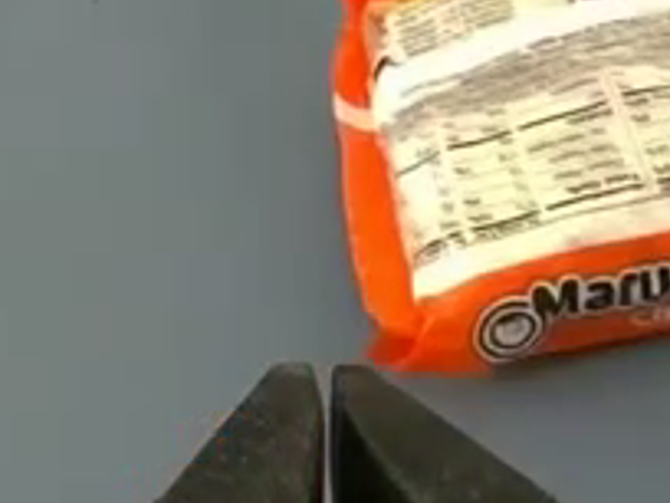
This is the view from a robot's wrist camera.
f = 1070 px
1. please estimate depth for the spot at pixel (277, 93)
Approx. 28.5 cm
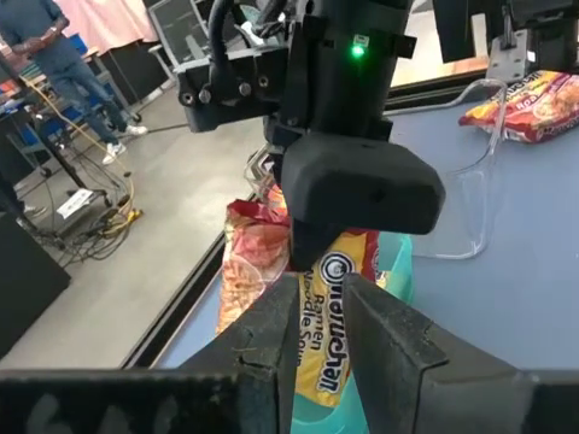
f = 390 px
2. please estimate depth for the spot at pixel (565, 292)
Approx. 30.0 cm
